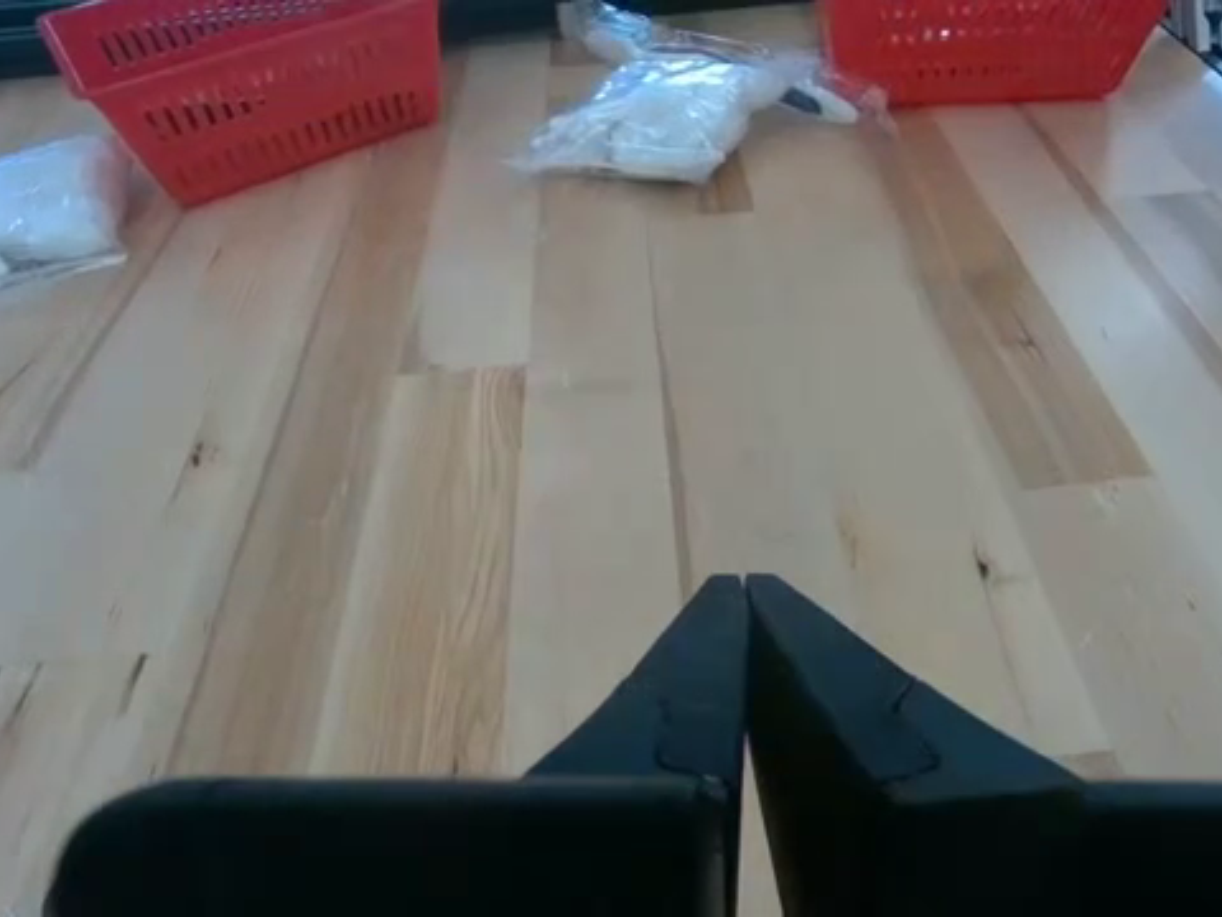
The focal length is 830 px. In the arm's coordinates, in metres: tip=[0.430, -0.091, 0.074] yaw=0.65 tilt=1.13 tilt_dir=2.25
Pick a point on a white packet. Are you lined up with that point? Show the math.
White packet: pixel (14, 225)
Going straight down, the gripper lands at: (760, 847)
Error right in the picture ≈ -0.280 m
Error up in the picture ≈ 0.235 m
Picture right, in the arm's axes = (cos(yaw), sin(yaw)) = (cos(0.65), sin(0.65)) = (0.796, 0.605)
Picture up, in the arm's axes = (-sin(yaw), cos(yaw)) = (-0.605, 0.796)
Move = error right · picture right + error up · picture up = -0.280 · (0.796, 0.605) + 0.235 · (-0.605, 0.796) = (-0.365, 0.018) m
New position = tip + move = (0.430, -0.091) + (-0.365, 0.018) = (0.065, -0.073) m
Length of the move = √((-0.365)² + 0.018²) = 0.365 m
Lined up (within 0.02 m)? 0.365 ≥ 0.02, so no
